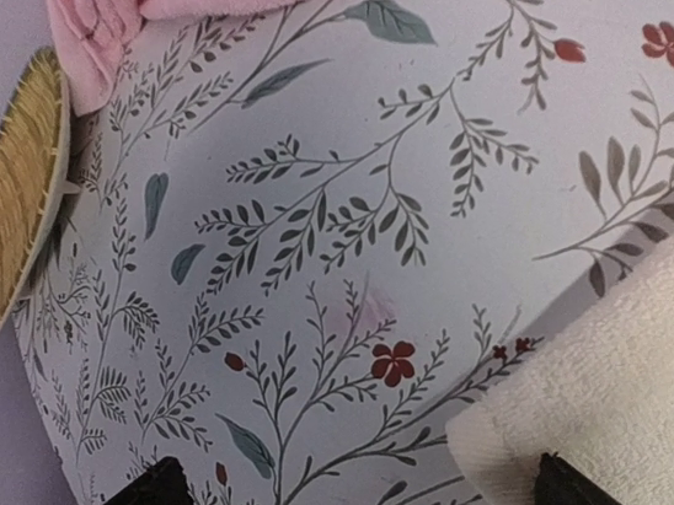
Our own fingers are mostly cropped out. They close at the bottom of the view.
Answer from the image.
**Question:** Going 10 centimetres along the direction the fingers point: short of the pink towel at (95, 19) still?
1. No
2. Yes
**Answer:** 2.

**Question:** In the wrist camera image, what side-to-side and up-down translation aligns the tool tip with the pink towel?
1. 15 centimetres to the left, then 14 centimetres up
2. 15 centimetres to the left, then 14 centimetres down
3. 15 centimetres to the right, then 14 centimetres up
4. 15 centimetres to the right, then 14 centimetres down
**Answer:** 1.

